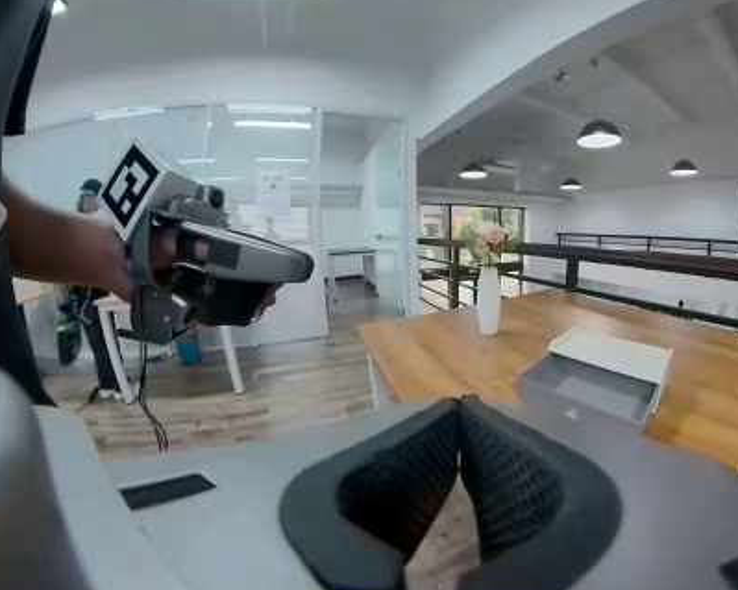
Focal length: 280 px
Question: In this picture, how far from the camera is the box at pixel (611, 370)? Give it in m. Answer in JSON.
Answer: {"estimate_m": 0.422}

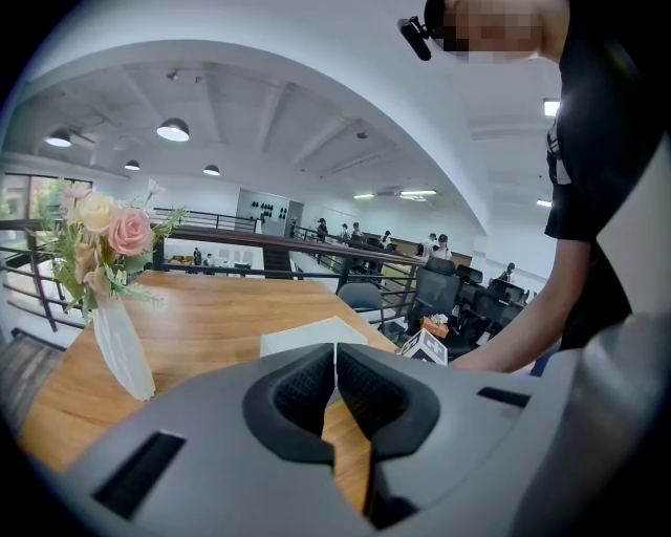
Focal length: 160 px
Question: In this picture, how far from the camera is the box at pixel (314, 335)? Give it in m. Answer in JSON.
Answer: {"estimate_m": 0.407}

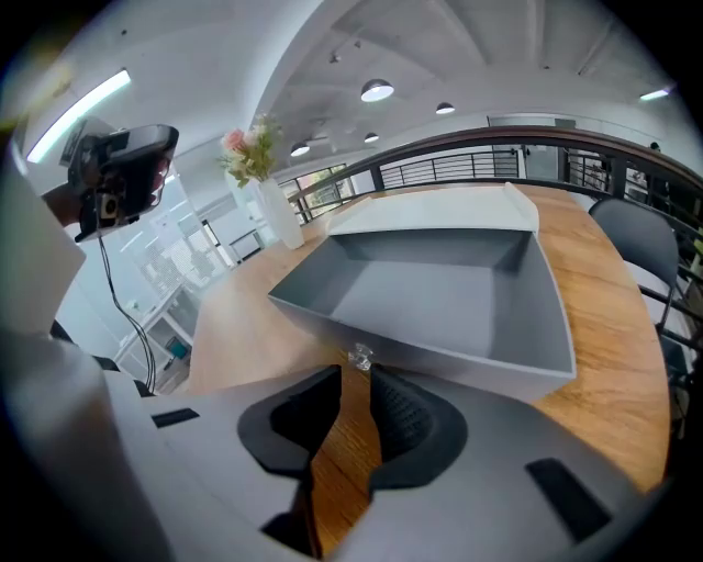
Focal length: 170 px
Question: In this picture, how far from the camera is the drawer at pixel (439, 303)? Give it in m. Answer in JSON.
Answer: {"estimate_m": 0.155}

